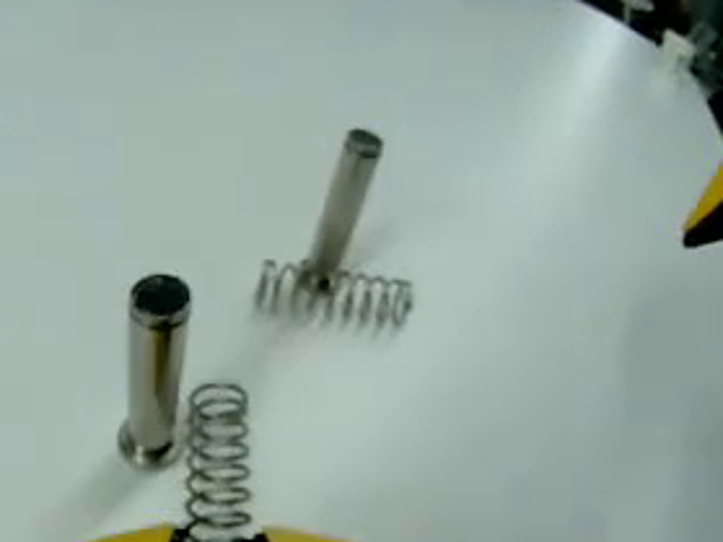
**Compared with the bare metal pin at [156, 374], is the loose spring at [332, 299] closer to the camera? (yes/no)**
no

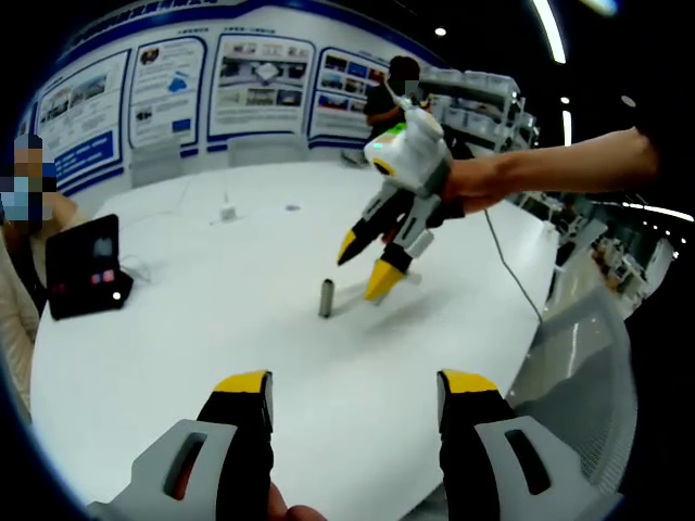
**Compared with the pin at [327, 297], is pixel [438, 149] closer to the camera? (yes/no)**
yes

